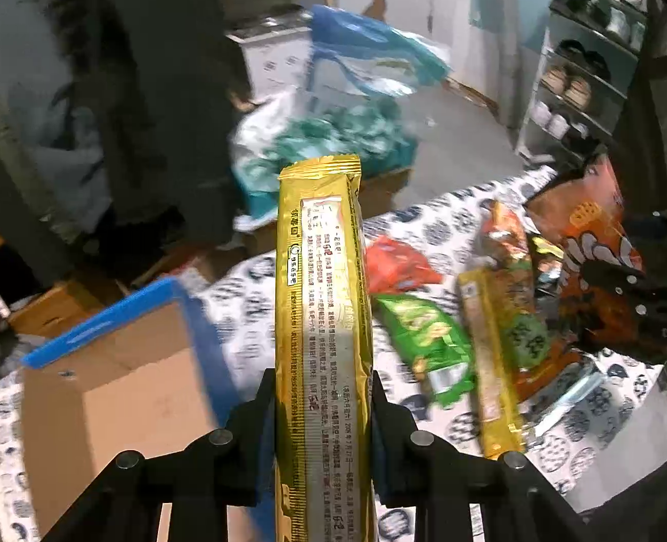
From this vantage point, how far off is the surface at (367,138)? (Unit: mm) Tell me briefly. Depth: 478 mm.
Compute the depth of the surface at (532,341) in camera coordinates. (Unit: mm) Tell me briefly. 276 mm or so.
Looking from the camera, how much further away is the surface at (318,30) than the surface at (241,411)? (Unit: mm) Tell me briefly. My estimate is 279 mm.
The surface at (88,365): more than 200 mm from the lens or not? Yes.
